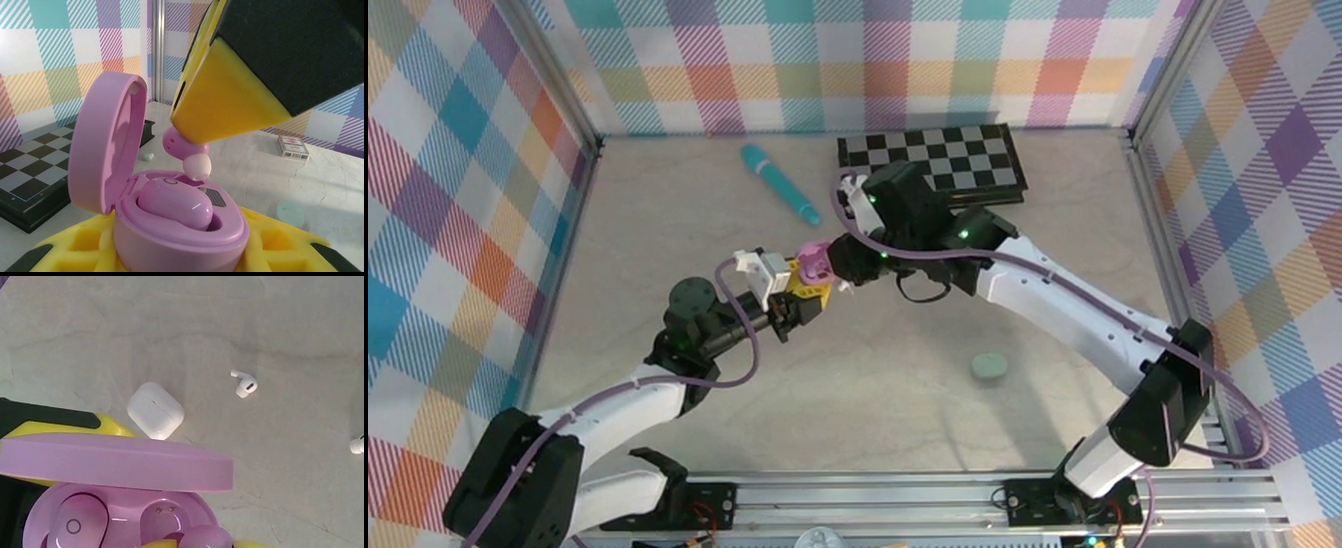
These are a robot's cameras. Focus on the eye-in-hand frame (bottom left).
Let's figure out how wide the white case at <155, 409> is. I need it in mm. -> 56mm
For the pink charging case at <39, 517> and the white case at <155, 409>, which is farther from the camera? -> The white case
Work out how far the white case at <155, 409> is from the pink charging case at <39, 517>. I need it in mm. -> 262mm
